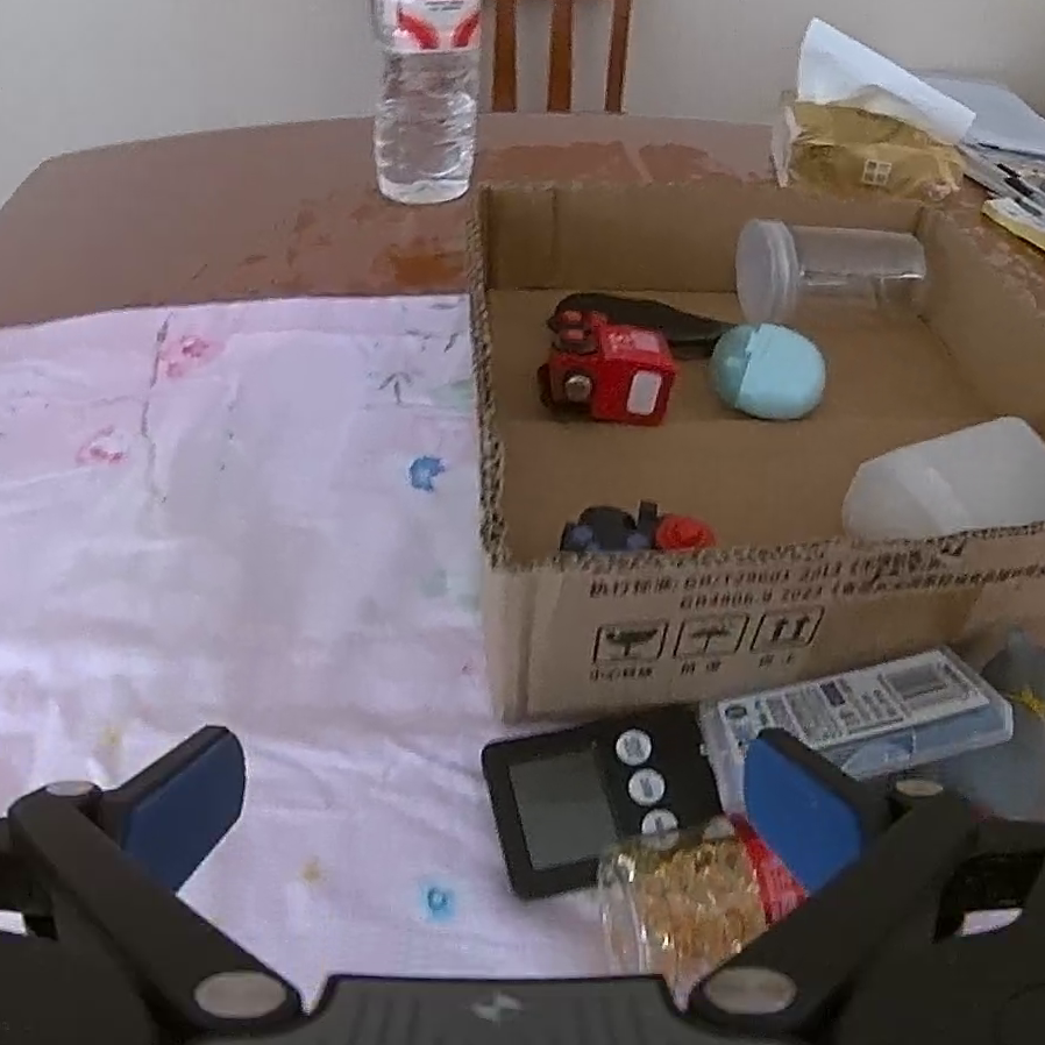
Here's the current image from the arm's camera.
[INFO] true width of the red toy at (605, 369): 1.9 inches
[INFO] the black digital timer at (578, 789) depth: 9.7 inches
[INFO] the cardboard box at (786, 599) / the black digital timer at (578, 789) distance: 3.2 inches
